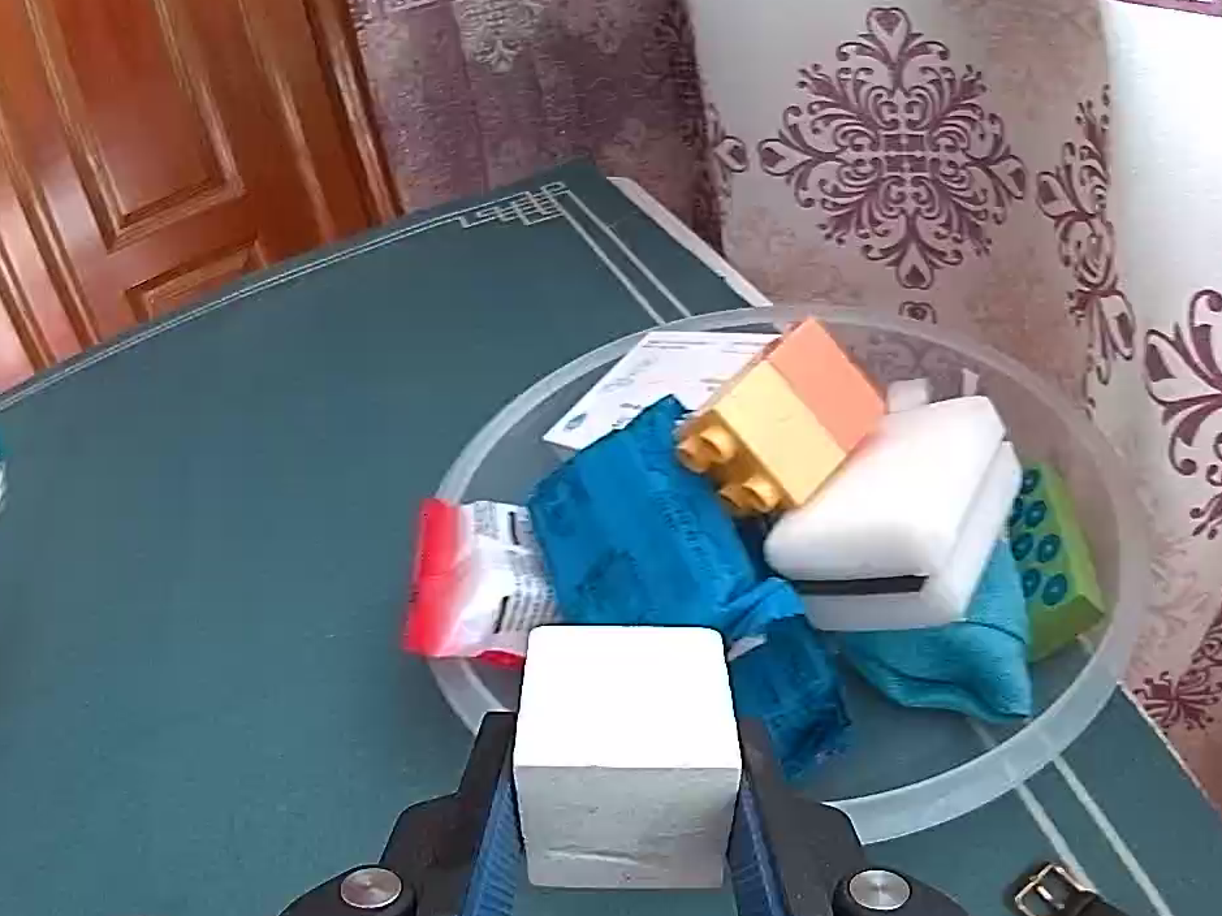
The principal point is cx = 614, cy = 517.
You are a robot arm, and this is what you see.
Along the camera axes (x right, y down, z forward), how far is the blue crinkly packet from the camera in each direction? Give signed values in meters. (0.009, 0.000, 0.192)
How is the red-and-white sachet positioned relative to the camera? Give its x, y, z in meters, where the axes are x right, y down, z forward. (-0.039, 0.015, 0.212)
